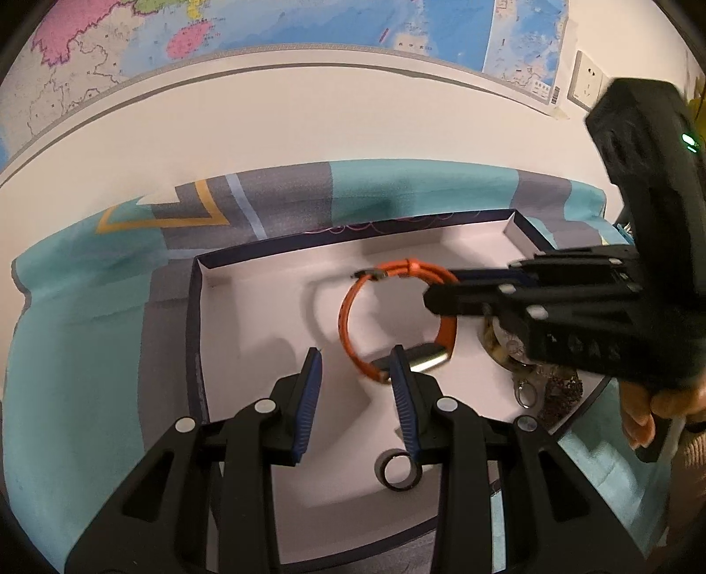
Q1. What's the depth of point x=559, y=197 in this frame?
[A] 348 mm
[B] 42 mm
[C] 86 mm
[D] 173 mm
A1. [A] 348 mm

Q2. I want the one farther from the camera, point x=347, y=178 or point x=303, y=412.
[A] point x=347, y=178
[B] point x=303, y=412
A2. [A] point x=347, y=178

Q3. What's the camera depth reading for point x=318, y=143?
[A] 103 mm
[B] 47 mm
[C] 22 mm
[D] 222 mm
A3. [D] 222 mm

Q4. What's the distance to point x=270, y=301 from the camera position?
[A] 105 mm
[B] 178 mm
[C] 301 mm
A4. [B] 178 mm

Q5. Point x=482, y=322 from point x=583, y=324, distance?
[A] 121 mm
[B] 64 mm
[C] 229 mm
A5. [A] 121 mm

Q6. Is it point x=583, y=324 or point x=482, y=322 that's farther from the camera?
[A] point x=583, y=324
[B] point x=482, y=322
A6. [B] point x=482, y=322

